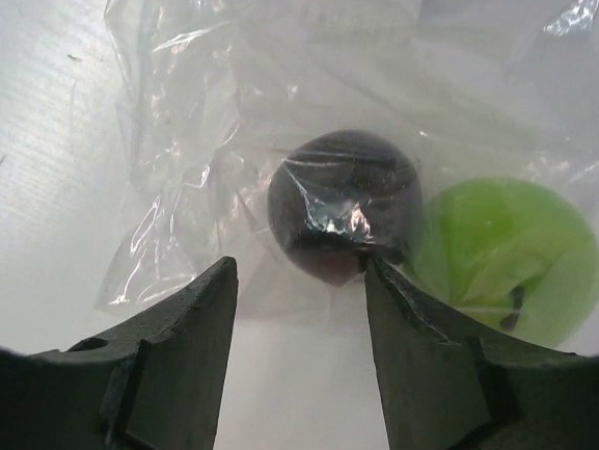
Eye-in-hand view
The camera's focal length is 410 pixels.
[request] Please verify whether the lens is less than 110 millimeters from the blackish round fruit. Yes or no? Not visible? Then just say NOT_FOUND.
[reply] no
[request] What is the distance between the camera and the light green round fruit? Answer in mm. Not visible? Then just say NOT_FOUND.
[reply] The depth is 172 millimeters.
